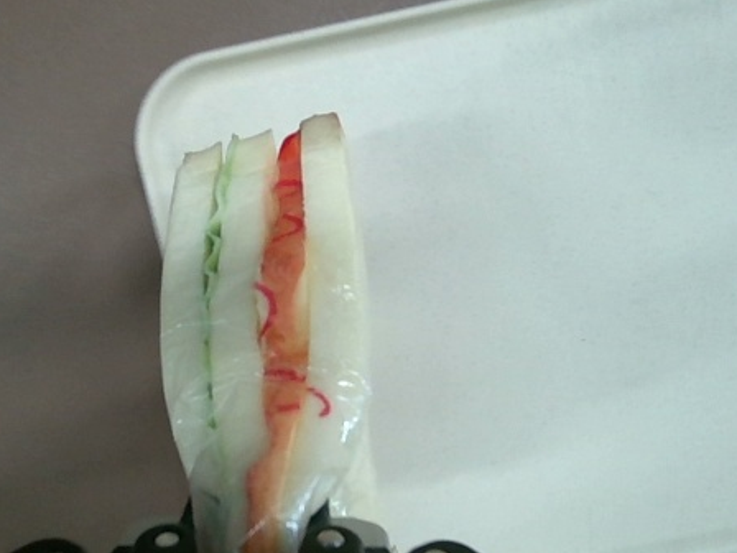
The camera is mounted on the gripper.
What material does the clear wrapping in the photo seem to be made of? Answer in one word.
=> Plastic
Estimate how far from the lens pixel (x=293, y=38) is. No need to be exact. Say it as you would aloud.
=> two hundred fifty millimetres
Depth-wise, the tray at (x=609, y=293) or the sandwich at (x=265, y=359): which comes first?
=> the sandwich
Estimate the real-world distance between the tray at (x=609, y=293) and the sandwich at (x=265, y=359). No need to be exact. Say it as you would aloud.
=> one hundred ninety-three millimetres
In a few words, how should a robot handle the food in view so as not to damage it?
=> Grip gently; avoid squashing it.
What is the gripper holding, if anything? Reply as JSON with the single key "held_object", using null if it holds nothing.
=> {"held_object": "wrapped sandwich"}
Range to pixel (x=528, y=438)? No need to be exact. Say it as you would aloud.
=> two hundred eighty-seven millimetres
